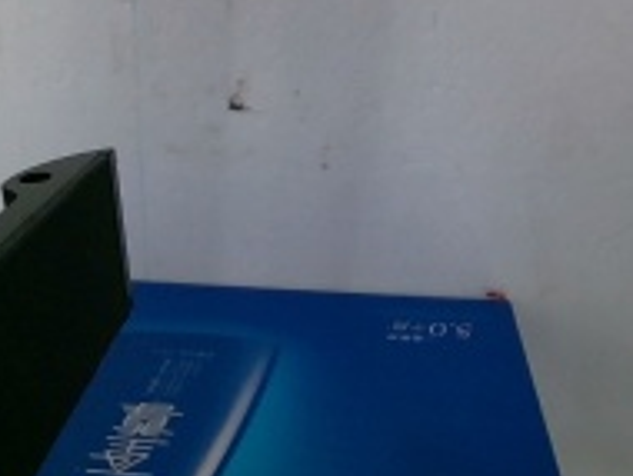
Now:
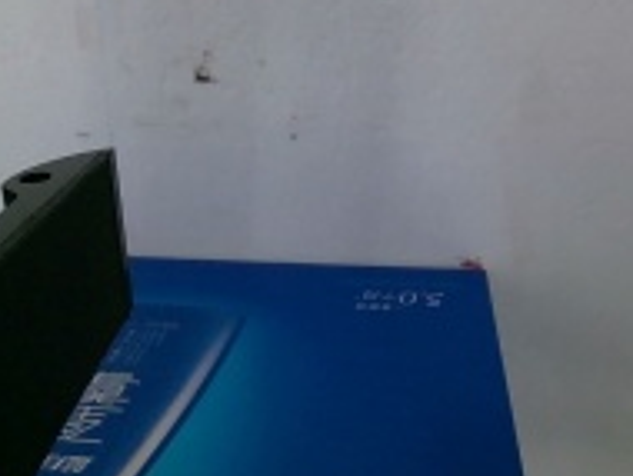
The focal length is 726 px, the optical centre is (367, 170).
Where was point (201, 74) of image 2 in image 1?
[235, 103]
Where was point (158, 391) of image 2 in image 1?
[202, 423]
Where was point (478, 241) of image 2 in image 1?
[503, 272]
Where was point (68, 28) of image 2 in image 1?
[103, 54]
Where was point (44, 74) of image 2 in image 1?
[77, 99]
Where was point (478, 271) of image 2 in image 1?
[501, 301]
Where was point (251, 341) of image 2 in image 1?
[288, 371]
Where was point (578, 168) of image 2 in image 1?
[604, 202]
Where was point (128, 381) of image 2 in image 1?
[170, 412]
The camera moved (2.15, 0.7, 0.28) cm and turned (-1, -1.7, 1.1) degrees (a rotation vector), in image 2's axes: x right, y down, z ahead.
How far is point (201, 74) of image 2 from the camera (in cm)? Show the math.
Match in image 1: (235, 103)
Lens distortion: small
Without the rotation = (235, 103) rotated by (1, 1.7, -1.1) degrees = (256, 93)
Disparity in x = 256 − 201 = 55 px
Pixels from centre = 256 − 367 = -111 px
Depth = (focal length × move right − pixels from centre × move ahead) / disparity = (726 × 2.15 − (-111) × 0.28) / 55 = (1560.9 − (-31.08)) / 55 = 1591.98 / 55 = 28.9 cm
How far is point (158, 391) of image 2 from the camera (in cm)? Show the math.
Match in image 1: (202, 423)
Lens distortion: small
Without the rotation = (202, 423) rotated by (1, 1.7, -1.1) degrees = (230, 410)
Disparity in x = 230 − 158 = 72 px
Pixels from centre = 230 − 367 = -137 px
Depth = (focal length × move right − pixels from centre × move ahead) / disparity = (726 × 2.15 − (-137) × 0.28) / 72 = (1560.9 − (-38.36)) / 72 = 1599.26 / 72 = 22.2 cm
